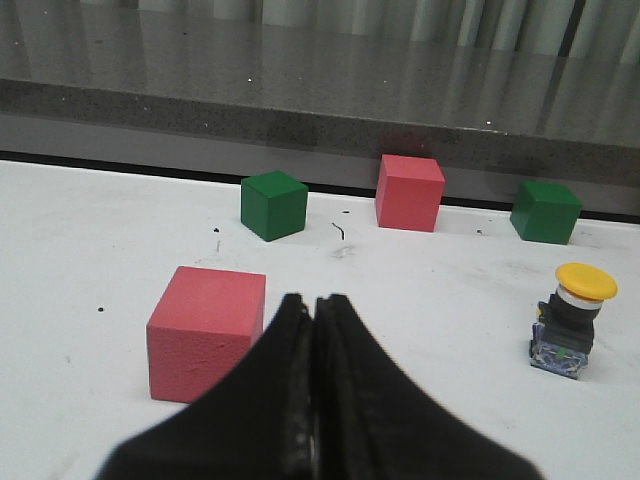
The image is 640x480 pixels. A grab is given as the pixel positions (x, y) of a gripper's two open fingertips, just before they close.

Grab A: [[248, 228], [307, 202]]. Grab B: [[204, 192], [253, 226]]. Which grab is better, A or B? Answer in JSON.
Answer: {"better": "A", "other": "slips"}

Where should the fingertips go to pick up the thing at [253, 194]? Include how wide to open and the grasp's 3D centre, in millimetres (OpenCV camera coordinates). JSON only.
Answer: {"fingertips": [[230, 204], [316, 215]], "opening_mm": 87, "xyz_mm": [-48, -8, 492]}

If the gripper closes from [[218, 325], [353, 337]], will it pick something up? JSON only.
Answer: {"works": false, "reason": "finger_hits_object"}

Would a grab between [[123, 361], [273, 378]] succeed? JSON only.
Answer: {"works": true}

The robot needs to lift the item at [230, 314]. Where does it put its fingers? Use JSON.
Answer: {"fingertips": [[138, 335], [281, 338]]}

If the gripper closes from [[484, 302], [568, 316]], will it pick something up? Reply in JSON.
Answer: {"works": false, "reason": "finger_hits_object"}

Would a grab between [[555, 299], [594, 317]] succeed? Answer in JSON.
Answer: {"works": false, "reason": "too_narrow"}

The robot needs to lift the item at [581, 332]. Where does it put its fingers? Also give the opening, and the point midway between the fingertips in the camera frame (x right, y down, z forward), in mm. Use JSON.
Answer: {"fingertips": [[530, 306], [614, 318]], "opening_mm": 58, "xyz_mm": [177, 67, 347]}

